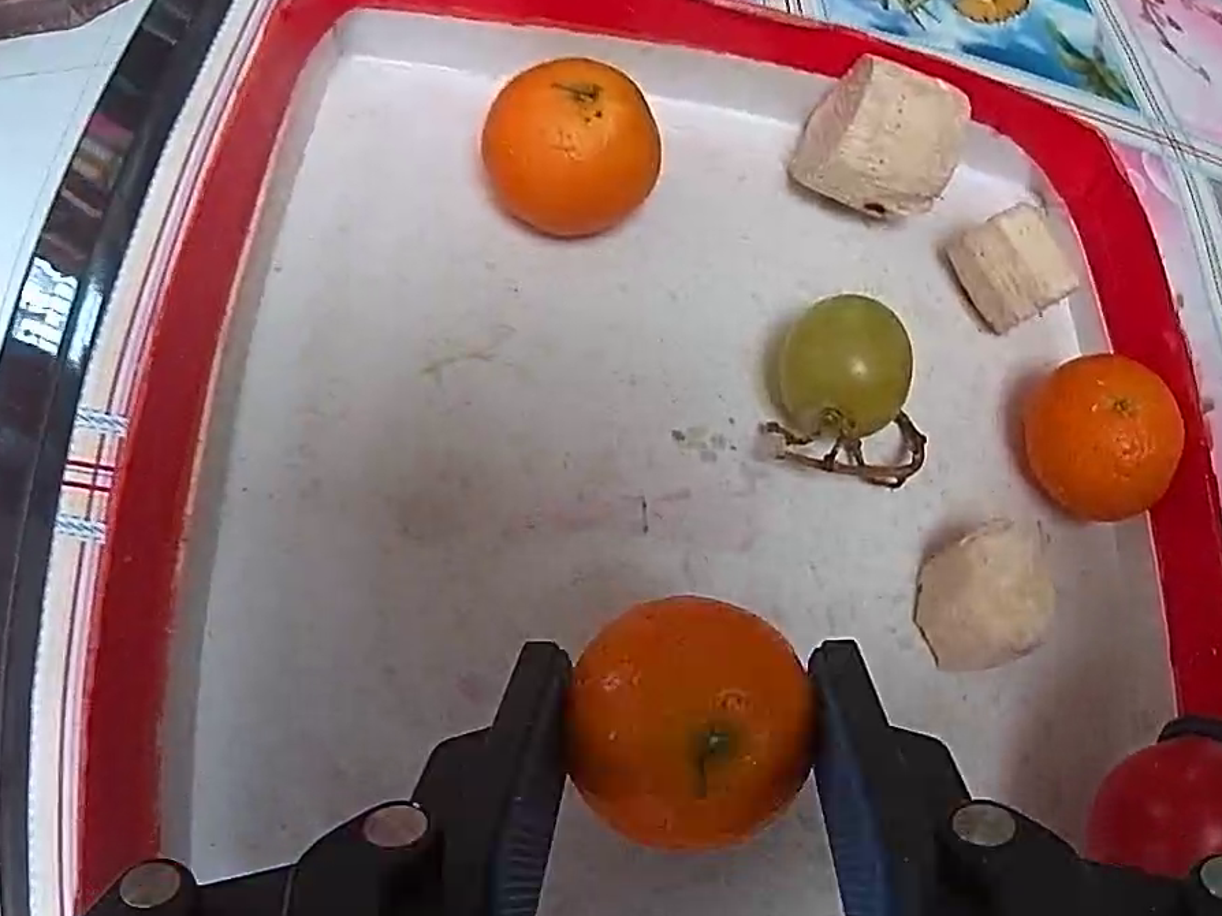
Which direction, left or right, would you tug the red tomato near [1188, 800] to get it farther from the middle of the image?

Right

In the camera's view, which way would the red tomato near [1188, 800] need to slide to line up with the small orange near [573, 140]: right or left?

Left

